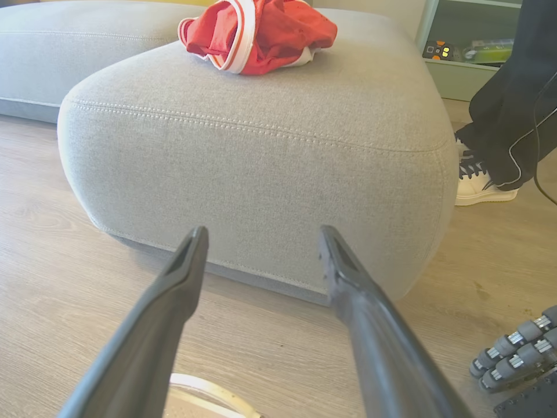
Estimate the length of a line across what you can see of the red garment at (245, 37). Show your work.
Physical span ≈ 21.8 cm
Endpoints: (179, 37), (335, 37)
Apparent span = 335 − 179 = 156 px
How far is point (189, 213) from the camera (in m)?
0.390
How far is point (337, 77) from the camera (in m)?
0.364
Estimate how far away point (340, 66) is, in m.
0.390
